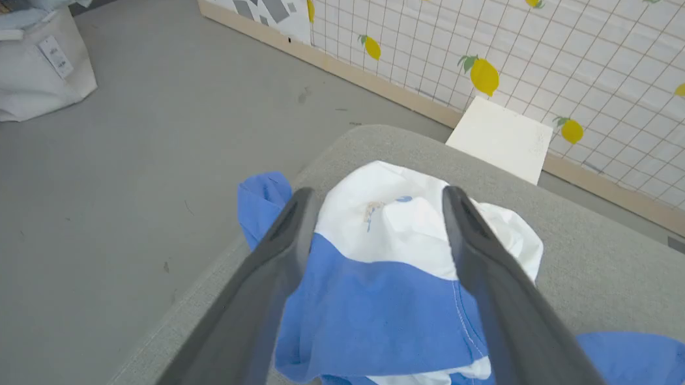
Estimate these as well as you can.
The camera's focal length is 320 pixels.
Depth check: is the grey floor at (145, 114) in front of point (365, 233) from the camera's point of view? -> no
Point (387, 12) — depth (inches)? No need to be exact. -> approx. 32 in
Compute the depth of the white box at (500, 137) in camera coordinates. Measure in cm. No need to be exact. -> approx. 74 cm
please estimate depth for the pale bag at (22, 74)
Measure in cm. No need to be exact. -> approx. 82 cm
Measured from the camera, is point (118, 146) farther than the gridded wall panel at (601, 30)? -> yes
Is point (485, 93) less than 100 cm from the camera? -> yes
